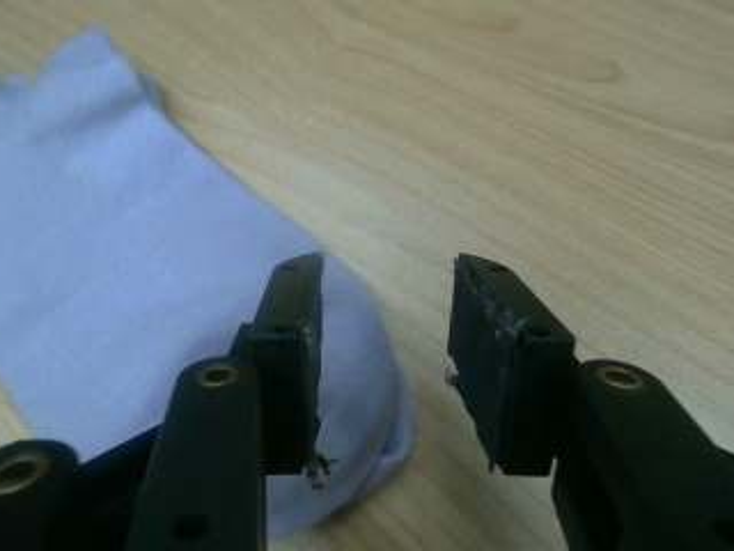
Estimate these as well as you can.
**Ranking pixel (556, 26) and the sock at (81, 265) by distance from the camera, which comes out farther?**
pixel (556, 26)

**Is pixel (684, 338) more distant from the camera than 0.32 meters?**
no

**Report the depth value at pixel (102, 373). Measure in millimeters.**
116

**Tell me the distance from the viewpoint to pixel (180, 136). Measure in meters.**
0.158

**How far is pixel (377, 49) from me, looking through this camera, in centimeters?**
18.6

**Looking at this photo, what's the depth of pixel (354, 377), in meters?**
0.106

